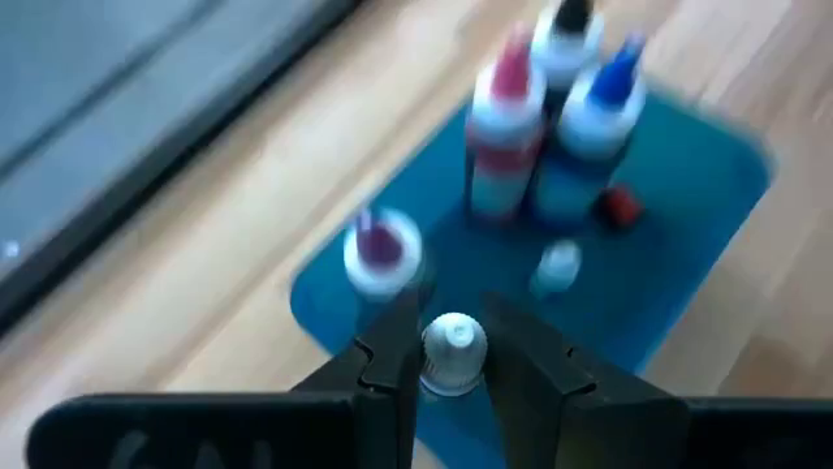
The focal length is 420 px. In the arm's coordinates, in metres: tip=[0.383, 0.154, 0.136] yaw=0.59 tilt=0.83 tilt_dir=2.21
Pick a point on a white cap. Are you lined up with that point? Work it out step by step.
White cap: at (456, 345)
Spot straight below the gripper: (453, 384)
Gap right in the image: about -0.001 m
Gap up in the image: about -0.014 m, ignoring height (the point only appears above the landing spot because of the viewpoint)
Image right, in the arm's axes = (cos(yaw), sin(yaw)) = (cos(0.59), sin(0.59)) = (0.831, 0.556)
Image up, in the arm's axes = (-sin(yaw), cos(yaw)) = (-0.556, 0.831)
Move = gap right * image right + gap up * image up = -0.001 * (0.831, 0.556) + (-0.014) * (-0.556, 0.831) = (0.007, -0.012) m
Goal = tip + move = (0.383, 0.154) + (0.007, -0.012) = (0.390, 0.142) m
Distance to move = sqrt(0.007^2 + (-0.012)^2) = 0.014 m
Lined up (within 0.02 m)? 0.014 < 0.02, so yes
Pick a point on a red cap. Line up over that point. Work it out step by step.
Red cap: at (510, 85)
Spot straight below the gripper: (453, 384)
Gap right in the image: about 0.024 m
Gap up in the image: about 0.092 m
Image right, in the arm's axes = (cos(yaw), sin(yaw)) = (cos(0.59), sin(0.59)) = (0.831, 0.556)
Image up, in the arm's axes = (-sin(yaw), cos(yaw)) = (-0.556, 0.831)
Move = gap right * image right + gap up * image up = 0.024 * (0.831, 0.556) + 0.092 * (-0.556, 0.831) = (-0.031, 0.090) m
Goal = tip + move = (0.383, 0.154) + (-0.031, 0.090) = (0.352, 0.244) m
Distance to move = sqrt((-0.031)^2 + 0.090^2) = 0.095 m
Lined up already (within 0.02 m)? 0.095 >= 0.02, so no
